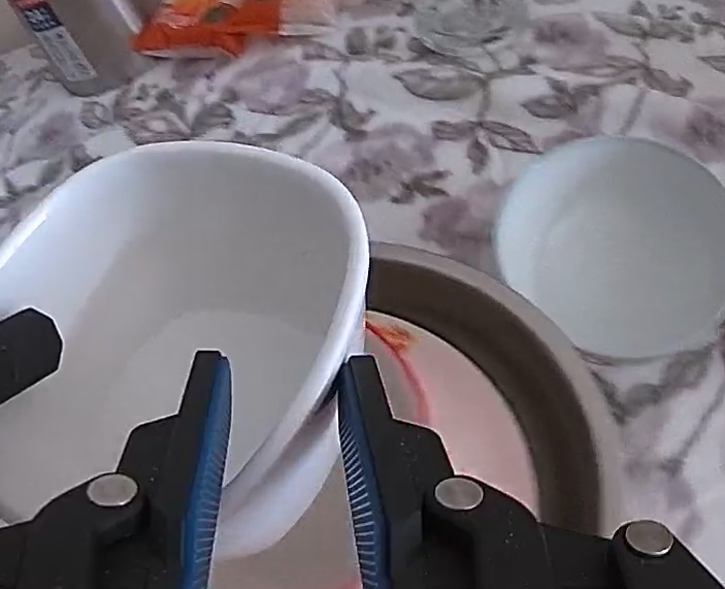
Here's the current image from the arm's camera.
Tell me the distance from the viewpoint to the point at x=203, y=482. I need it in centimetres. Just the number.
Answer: 8.5
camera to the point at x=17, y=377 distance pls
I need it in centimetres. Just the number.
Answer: 13.7
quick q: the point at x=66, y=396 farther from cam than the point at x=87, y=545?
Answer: yes
